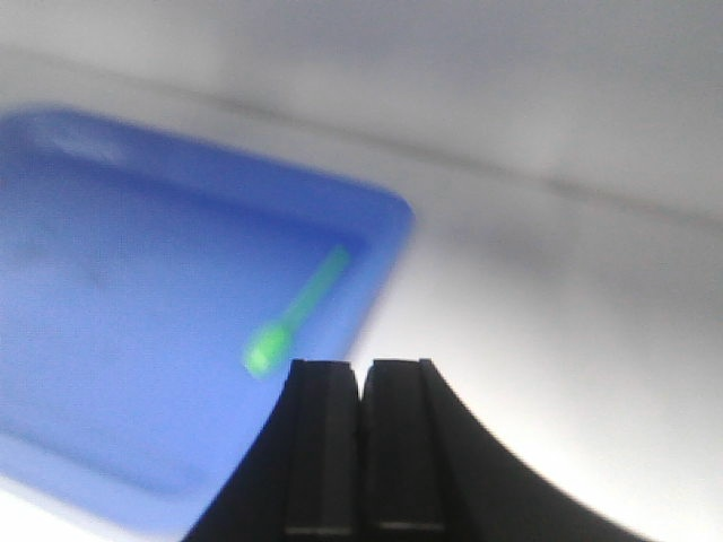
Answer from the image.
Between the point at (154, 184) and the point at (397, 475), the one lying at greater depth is the point at (154, 184).
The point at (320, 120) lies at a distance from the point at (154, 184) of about 7 in.
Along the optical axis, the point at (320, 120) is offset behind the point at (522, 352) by 9 in.
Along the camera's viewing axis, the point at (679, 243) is 17 in out.
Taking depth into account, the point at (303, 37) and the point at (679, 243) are 14 in apart.
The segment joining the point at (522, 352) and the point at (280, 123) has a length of 13 in.
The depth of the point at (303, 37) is 20 in.
